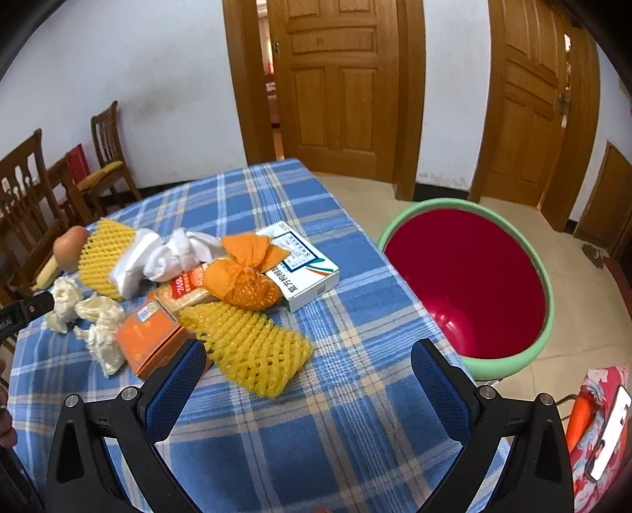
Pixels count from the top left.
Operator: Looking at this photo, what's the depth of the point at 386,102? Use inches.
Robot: Roughly 43.4in
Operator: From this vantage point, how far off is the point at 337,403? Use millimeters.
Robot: Roughly 136mm
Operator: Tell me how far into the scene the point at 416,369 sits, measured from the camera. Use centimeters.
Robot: Roughly 9.9cm
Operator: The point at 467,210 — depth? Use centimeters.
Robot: Roughly 29.1cm
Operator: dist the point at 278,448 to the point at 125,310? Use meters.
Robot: Roughly 0.194m
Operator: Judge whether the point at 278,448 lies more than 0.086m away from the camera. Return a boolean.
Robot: True
